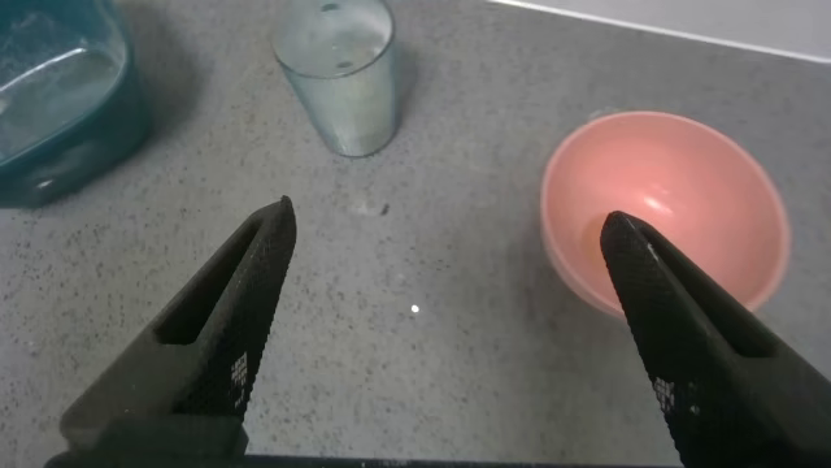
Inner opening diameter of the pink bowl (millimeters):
136
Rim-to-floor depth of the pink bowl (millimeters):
62
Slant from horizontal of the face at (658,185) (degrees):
53
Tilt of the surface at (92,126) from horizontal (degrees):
74
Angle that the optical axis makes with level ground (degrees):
68
